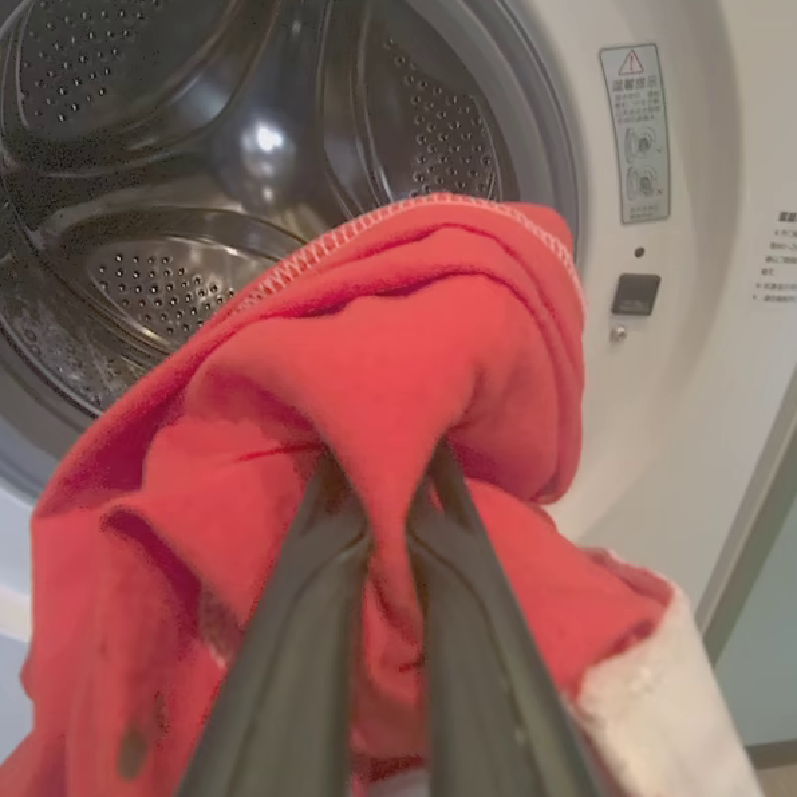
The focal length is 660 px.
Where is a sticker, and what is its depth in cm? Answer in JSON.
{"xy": [632, 60], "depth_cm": 28.0}
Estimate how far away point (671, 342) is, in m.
0.35
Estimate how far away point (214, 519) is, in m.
0.09
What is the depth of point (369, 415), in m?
0.09
